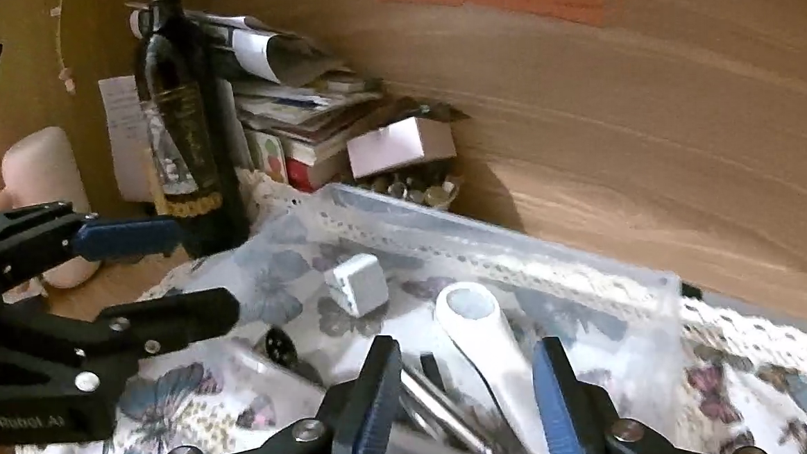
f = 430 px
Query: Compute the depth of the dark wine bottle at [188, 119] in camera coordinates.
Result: Its depth is about 27.8 cm.
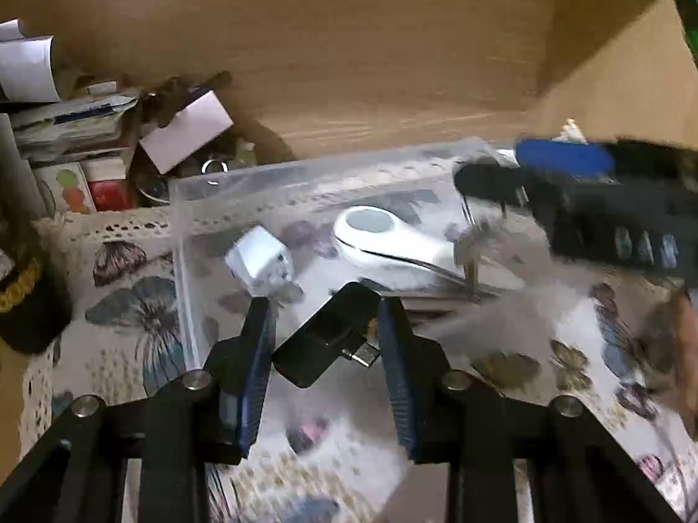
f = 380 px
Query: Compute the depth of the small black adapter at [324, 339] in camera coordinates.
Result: Its depth is about 12.3 cm.
